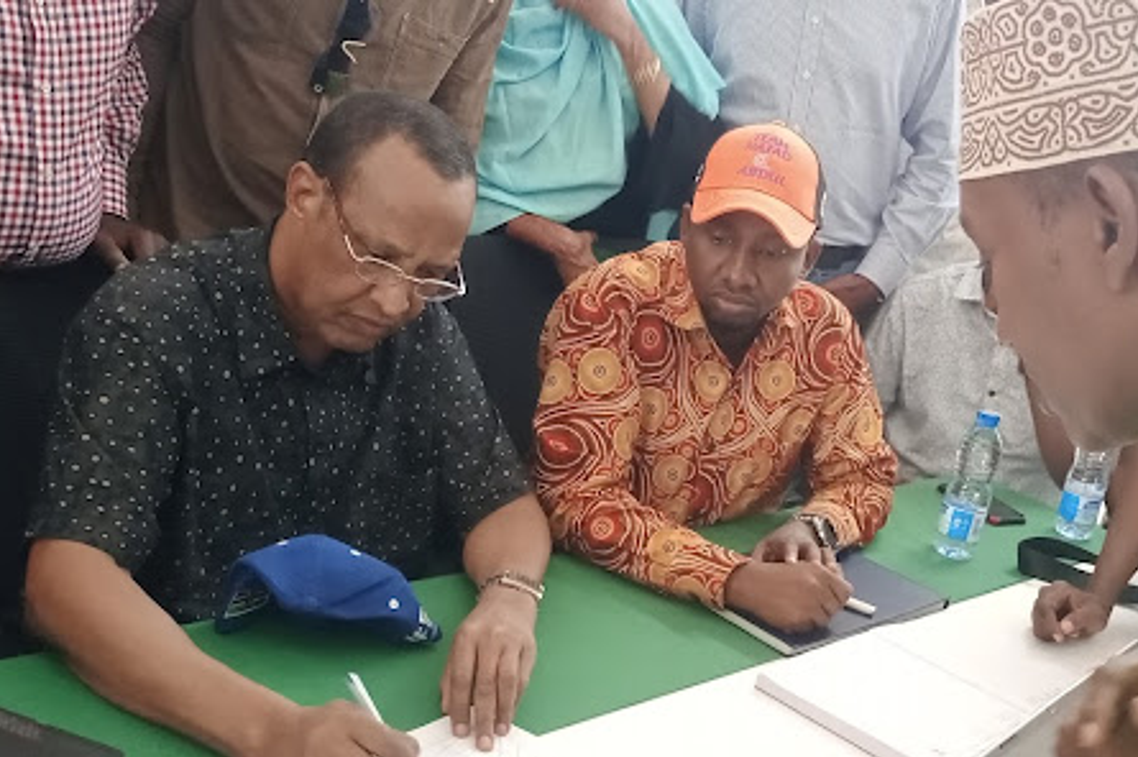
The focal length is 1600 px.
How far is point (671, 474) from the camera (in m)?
1.881
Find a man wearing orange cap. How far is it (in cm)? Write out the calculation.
Location: (717, 397)
Edges: (707, 602), (732, 131)
Span in the image = √((732 − 707)² + (602 − 131)²) = 472 px
Actual span ≈ 54.4 cm
Depth = focal length × actual span / span in the image = 1600 × 54.4 / 472 = 184.4 cm
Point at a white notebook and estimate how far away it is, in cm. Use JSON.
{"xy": [942, 681], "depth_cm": 146.5}
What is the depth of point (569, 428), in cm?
175.0
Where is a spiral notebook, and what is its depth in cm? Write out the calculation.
Location: (847, 620)
Edges: (748, 632), (942, 594)
Span in the image = √((942 − 748)² + (632 − 594)²) = 198 px
Actual span ≈ 20.8 cm
Depth = focal length × actual span / span in the image = 1600 × 20.8 / 198 = 168.1 cm
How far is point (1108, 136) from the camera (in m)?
0.965
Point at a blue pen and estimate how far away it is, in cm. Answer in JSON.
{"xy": [374, 709], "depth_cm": 126.9}
